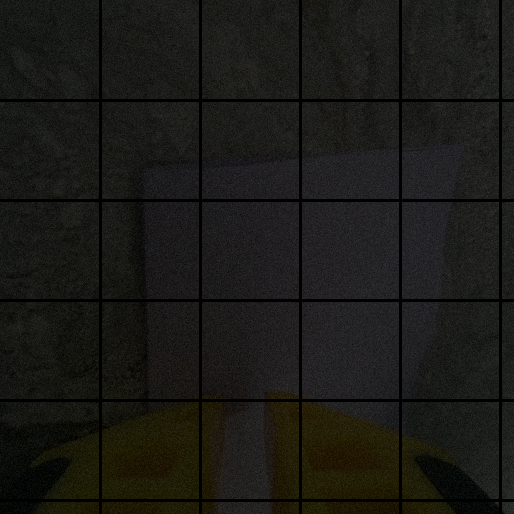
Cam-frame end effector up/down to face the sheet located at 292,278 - Up.
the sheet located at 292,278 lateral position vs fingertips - Right 0.012 metres.
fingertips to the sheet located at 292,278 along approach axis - 0.012 metres.
